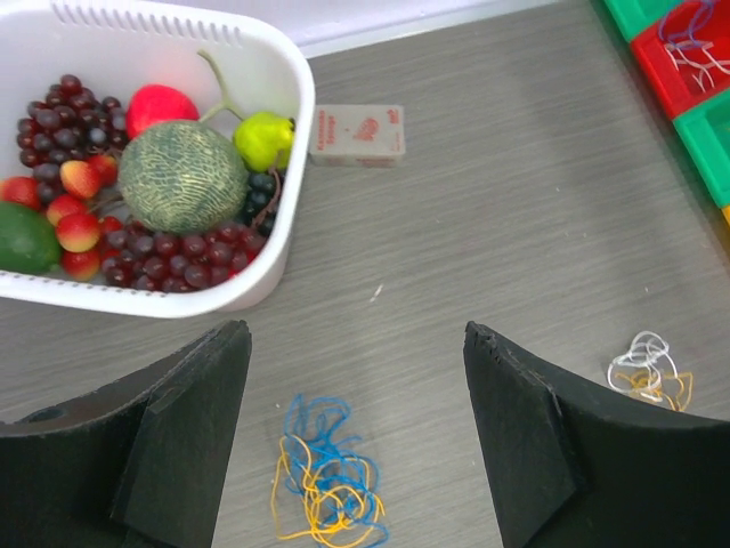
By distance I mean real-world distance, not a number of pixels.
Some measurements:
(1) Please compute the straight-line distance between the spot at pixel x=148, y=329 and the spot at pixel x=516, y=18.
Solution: 61.5 cm
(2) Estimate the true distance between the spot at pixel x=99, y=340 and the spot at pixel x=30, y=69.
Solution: 29.1 cm
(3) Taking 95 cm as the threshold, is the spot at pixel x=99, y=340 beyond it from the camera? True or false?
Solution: false
